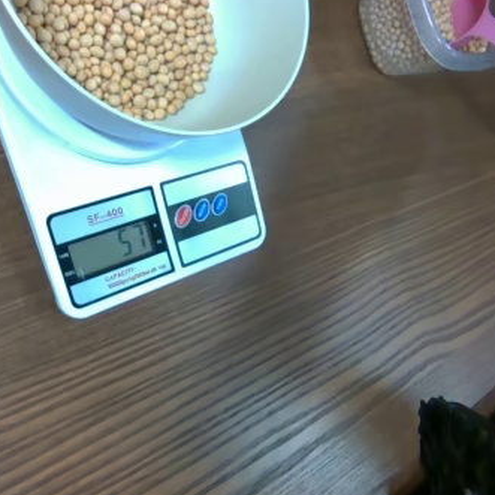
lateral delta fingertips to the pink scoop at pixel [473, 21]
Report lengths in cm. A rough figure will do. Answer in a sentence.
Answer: Measured left/right from the fingertips, the pink scoop at pixel [473, 21] sits 22 centimetres to the right.
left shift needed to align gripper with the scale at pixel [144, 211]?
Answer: Yes.
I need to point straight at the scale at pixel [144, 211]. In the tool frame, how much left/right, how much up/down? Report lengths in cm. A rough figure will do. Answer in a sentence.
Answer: The alignment correction needed for the scale at pixel [144, 211] in the tool frame is 4 centimetres to the left and 4 centimetres down.
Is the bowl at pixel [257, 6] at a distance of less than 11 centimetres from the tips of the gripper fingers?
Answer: No.
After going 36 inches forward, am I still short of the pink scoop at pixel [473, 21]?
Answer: No.
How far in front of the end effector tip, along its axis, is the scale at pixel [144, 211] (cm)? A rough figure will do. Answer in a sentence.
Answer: Along where the gripper points, the separation between its tips and the scale at pixel [144, 211] is 20 centimetres.
